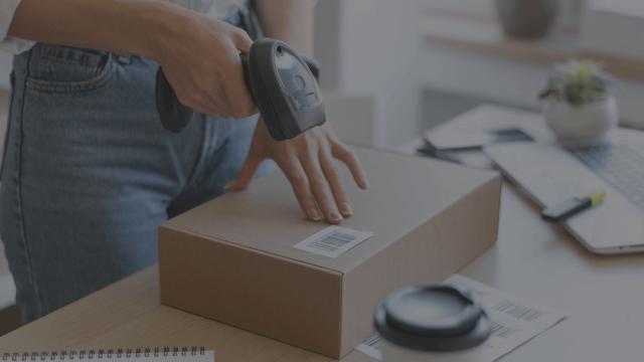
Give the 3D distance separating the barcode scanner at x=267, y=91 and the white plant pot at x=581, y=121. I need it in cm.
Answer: 75.1 cm
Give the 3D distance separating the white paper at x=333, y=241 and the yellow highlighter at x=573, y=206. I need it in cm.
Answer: 43.6 cm
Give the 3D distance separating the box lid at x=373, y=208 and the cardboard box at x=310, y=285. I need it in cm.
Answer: 18.5 cm
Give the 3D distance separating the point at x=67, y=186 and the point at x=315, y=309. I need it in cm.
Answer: 40.4 cm
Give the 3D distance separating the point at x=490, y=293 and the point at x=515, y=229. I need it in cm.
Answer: 21.4 cm
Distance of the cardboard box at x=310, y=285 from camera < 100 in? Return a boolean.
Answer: true
